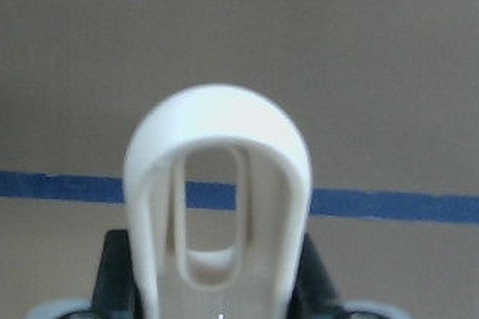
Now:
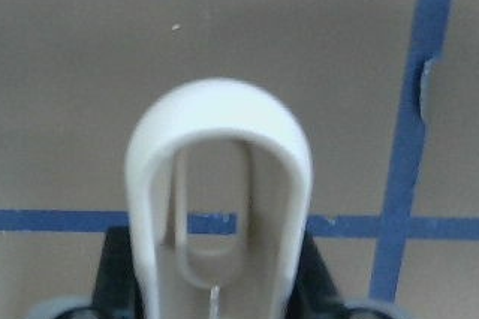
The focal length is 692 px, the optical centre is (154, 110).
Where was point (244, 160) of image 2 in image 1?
moved
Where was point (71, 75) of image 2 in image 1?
out of view
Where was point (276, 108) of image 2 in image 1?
moved
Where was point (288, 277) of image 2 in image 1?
moved
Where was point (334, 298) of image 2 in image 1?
on the gripper
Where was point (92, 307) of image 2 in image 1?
on the gripper
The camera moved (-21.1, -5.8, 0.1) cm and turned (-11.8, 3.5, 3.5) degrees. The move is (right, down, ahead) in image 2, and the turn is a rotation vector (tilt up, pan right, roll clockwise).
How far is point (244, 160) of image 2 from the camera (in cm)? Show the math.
Same point in image 1: it moved, so can't triangulate
Estimated depth: about 14.5 cm
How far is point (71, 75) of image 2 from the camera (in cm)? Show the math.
Same point in image 1: out of view, so can't triangulate
Estimated depth: about 23.1 cm
